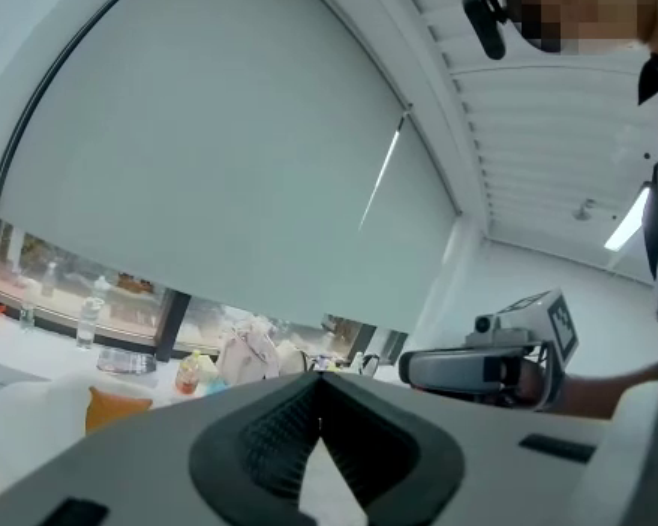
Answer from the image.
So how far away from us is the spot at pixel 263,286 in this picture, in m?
about 1.145 meters
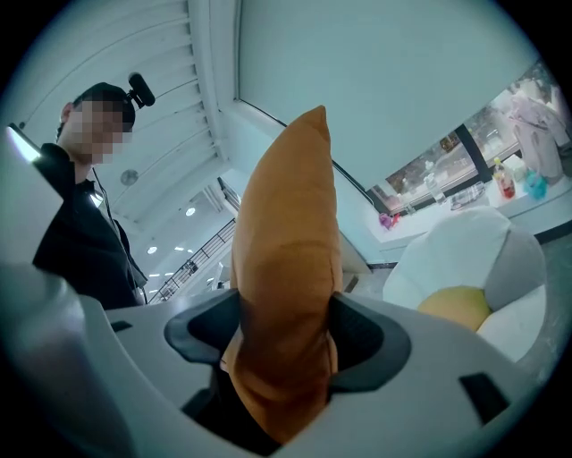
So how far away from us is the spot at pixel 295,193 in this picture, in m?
about 0.090 meters
